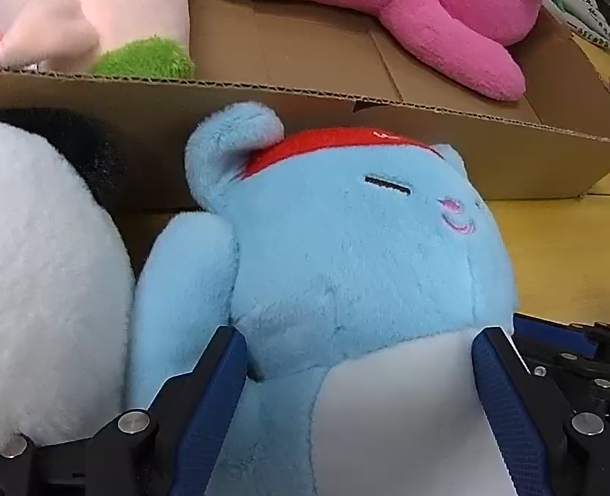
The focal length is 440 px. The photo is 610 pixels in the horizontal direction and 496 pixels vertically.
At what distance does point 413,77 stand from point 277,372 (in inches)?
10.73

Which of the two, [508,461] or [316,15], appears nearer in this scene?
[508,461]

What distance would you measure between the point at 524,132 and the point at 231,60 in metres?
0.181

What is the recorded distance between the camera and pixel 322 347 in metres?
0.116

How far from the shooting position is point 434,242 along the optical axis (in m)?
0.125

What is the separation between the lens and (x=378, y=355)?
0.115 meters

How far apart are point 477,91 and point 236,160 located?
25.8cm

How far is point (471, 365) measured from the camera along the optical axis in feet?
0.365

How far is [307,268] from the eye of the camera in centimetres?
12.3

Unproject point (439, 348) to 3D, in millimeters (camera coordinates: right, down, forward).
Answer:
(36, 27, 113)

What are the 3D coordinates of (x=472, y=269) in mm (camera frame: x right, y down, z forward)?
(49, 7, 124)

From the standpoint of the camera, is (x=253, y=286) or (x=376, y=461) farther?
(x=253, y=286)

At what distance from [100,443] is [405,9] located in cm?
33.4

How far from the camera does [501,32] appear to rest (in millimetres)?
323

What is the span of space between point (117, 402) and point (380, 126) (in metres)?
0.137

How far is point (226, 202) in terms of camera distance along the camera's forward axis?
0.147 m

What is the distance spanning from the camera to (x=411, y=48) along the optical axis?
0.311m

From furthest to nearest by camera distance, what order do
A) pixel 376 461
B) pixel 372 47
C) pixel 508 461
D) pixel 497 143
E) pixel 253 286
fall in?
pixel 372 47 → pixel 497 143 → pixel 253 286 → pixel 376 461 → pixel 508 461

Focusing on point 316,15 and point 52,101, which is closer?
point 52,101

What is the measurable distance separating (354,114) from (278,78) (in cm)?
12.3

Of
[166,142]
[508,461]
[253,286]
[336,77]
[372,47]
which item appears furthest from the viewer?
[372,47]

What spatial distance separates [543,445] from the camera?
0.067 meters

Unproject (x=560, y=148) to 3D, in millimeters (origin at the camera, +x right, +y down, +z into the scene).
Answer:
(157, -60, 236)
